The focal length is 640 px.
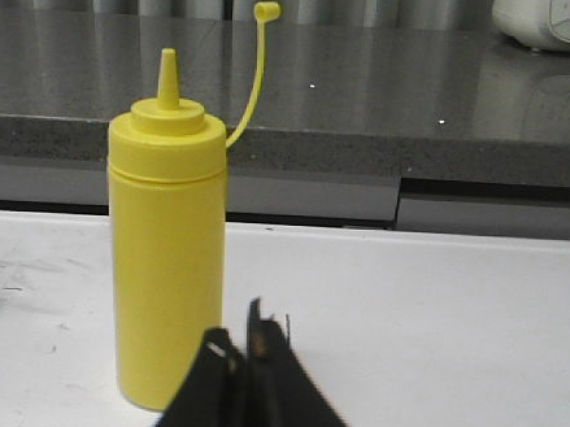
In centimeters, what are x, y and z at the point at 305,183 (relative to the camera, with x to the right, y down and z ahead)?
(1.9, -2.8, 59.1)

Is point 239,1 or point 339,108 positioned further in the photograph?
point 239,1

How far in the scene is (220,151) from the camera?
12.75 inches

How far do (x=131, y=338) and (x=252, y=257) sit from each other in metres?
0.203

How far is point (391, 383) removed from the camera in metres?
0.410

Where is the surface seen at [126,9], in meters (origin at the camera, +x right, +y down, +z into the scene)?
(-0.292, -0.376, 1.155)

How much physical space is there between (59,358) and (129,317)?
9.0 cm

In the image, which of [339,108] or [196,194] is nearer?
[196,194]

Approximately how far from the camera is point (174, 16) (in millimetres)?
1168

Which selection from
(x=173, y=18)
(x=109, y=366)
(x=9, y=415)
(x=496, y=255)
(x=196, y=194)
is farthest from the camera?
(x=173, y=18)

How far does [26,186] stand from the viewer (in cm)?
58.7

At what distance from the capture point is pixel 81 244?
1.775ft

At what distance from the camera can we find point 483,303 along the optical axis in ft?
1.660

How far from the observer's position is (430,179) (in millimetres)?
596

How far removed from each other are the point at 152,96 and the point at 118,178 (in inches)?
13.38

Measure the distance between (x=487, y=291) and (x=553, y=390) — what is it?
116mm

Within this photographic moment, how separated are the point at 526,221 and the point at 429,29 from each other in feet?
2.031

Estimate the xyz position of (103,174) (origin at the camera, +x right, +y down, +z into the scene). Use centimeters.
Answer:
(-16.9, -3.6, 58.4)

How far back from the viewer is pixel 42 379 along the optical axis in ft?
1.261

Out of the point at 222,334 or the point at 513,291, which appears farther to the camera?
the point at 513,291

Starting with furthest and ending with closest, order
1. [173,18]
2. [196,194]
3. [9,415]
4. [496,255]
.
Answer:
[173,18], [496,255], [9,415], [196,194]

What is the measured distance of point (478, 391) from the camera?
411 mm
